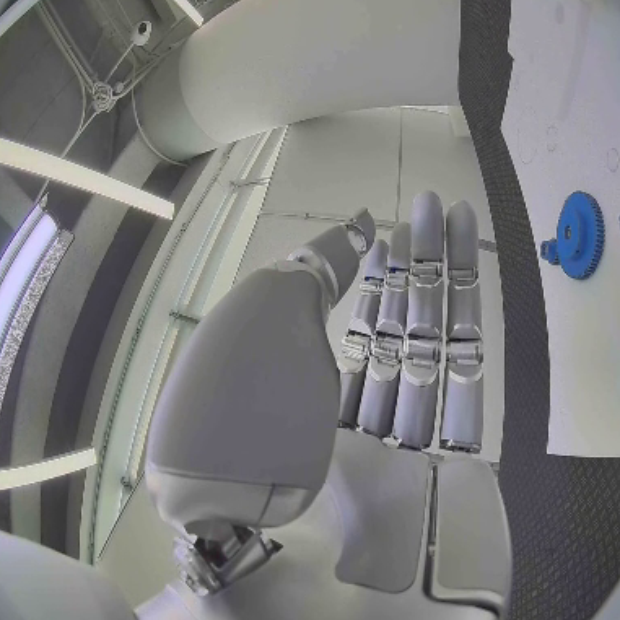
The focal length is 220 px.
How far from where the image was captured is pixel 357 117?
4.634ft

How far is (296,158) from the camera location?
56.64 inches

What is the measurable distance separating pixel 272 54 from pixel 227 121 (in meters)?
0.571

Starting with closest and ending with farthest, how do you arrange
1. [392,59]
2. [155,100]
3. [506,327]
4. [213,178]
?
1. [506,327]
2. [392,59]
3. [155,100]
4. [213,178]

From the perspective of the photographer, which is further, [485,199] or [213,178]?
[213,178]

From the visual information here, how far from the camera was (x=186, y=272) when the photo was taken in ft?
5.402

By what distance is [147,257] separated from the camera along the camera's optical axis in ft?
4.530

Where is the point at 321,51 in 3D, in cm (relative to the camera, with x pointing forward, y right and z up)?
(82.4, 5.1, 105.1)

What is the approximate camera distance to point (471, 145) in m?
1.075

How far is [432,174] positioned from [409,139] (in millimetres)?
306

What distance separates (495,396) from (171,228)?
218.3 cm

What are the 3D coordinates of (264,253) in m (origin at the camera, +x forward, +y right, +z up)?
(1.255, -0.266, 0.265)

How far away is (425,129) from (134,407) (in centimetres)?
257.6

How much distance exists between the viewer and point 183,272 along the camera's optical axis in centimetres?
162.4

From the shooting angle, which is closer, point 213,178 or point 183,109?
point 183,109

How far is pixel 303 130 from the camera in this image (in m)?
1.528

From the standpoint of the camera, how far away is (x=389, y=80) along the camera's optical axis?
0.891 metres

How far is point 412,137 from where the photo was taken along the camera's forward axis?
1221mm

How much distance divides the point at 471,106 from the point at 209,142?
69.36 inches

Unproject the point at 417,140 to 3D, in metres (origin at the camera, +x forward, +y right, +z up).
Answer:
(1.203, 0.716, 0.902)

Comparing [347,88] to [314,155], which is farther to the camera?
[314,155]

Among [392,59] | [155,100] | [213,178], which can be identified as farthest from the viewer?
[213,178]

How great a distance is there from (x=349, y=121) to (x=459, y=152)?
0.825 metres
